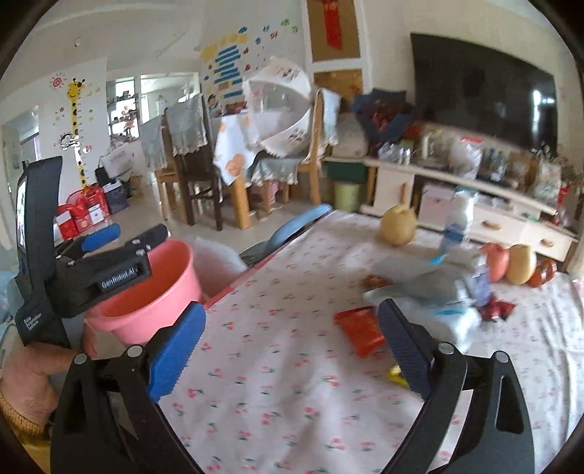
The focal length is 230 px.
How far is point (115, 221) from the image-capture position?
2.010m

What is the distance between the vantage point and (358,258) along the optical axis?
40.3 centimetres

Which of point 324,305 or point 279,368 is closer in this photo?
point 279,368

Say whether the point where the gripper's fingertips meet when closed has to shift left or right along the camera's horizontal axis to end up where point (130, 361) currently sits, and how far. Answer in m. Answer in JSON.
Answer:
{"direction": "left", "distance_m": 0.059}

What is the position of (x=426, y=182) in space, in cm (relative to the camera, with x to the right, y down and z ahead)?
(84.2, -37.5, 120.7)

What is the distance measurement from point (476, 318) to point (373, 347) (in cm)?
15.1

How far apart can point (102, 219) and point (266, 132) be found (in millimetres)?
2394

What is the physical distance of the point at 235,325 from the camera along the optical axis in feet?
0.921

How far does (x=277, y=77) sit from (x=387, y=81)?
2.680 feet

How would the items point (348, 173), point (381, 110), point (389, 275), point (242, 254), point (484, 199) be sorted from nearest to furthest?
point (389, 275)
point (242, 254)
point (484, 199)
point (381, 110)
point (348, 173)

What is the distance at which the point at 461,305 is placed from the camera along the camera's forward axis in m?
0.207

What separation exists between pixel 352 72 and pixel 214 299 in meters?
1.785

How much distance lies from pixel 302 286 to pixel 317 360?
0.444 feet

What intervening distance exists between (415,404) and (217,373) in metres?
0.222

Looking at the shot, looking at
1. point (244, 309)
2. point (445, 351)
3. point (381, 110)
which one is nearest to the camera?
point (445, 351)

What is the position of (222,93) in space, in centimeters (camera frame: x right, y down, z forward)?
(-80.8, -166.6, 204.5)

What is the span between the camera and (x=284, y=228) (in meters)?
0.489

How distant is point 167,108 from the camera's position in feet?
3.788

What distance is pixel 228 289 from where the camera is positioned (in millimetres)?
345

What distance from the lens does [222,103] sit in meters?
2.102

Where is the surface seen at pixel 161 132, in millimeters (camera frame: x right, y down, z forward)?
(-948, -781, 1270)

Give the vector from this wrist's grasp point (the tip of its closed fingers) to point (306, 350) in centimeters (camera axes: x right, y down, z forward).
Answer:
(1.4, 9.3, 11.4)

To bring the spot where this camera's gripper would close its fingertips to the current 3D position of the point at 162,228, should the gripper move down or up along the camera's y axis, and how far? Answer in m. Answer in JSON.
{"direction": "up", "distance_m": 0.049}

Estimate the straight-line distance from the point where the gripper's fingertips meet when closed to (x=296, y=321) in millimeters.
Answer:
170

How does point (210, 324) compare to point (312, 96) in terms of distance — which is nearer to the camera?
point (210, 324)

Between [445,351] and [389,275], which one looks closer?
[445,351]

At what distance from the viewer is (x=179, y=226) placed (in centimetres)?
167.6
